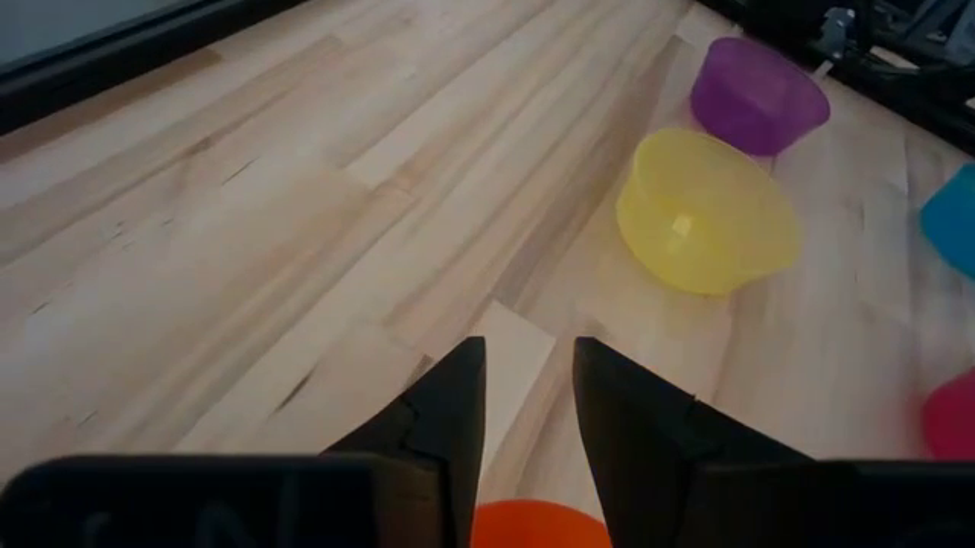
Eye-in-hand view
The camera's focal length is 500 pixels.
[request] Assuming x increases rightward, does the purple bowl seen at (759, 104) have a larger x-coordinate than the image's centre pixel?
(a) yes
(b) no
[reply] (a)
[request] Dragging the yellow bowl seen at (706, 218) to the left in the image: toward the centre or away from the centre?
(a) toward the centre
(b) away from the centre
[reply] (a)
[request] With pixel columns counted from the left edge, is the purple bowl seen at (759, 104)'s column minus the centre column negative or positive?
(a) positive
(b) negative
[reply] (a)
